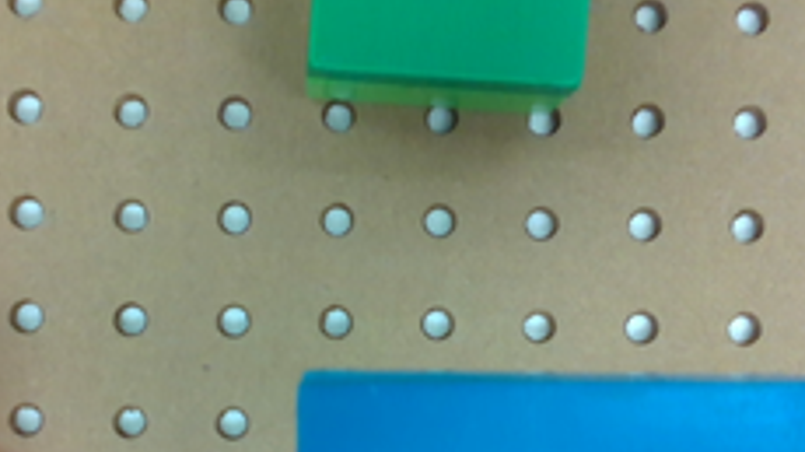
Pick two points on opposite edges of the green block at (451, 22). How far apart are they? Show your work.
Physical span ≈ 5.9 cm
Endpoints: (313, 22), (586, 22)
Span in the image = 586 − 313 = 273 px
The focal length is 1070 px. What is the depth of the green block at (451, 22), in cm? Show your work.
Distance from the camera = focal length × physical span ÷ span in the image = 1070 × 5.9 ÷ 273 = 23.1 cm
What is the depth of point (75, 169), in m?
0.262
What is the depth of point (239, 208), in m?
0.266
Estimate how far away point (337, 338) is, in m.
0.265
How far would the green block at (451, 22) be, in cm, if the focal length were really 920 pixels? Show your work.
Distance from the camera = focal length × physical span ÷ span in the image = 920 × 5.9 ÷ 273 = 19.9 cm
